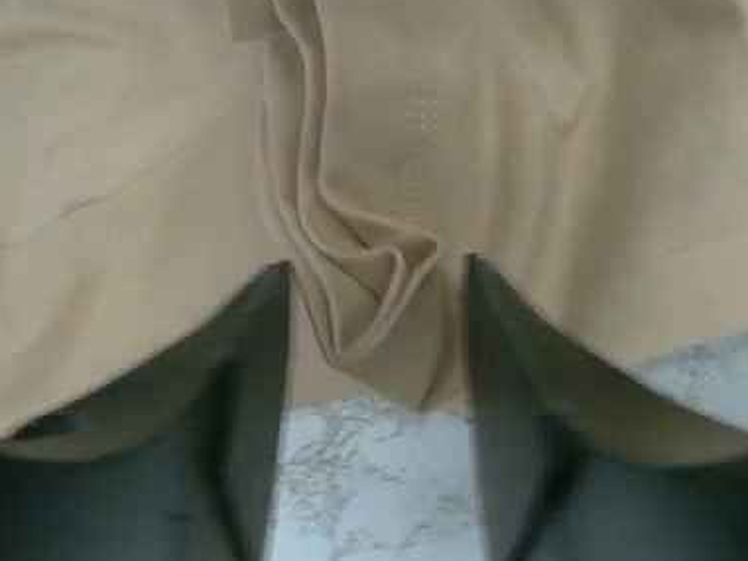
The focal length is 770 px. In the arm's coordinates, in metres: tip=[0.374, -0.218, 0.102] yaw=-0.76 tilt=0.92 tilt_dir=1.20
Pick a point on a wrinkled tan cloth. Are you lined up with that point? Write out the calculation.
Wrinkled tan cloth: pixel (607, 0)
Spot straight below the gripper: (474, 243)
Gap right in the picture ≈ 0.030 m
Gap up in the picture ≈ 0.063 m
Picture right, in the arm's axes = (cos(yaw), sin(yaw)) = (cos(-0.76), sin(-0.76)) = (0.725, -0.689)
Picture up, in the arm's axes = (-sin(yaw), cos(yaw)) = (0.689, 0.725)
Move = gap right × picture right + gap up × picture up = 0.030 × (0.725, -0.689) + 0.063 × (0.689, 0.725) = (0.065, 0.025) m
Goal = tip + move = (0.374, -0.218) + (0.065, 0.025) = (0.439, -0.193) m
Length of the move = √(0.065² + 0.025²) = 0.070 m
Lined up (within 0.02 m)? 0.070 ≥ 0.02, so no
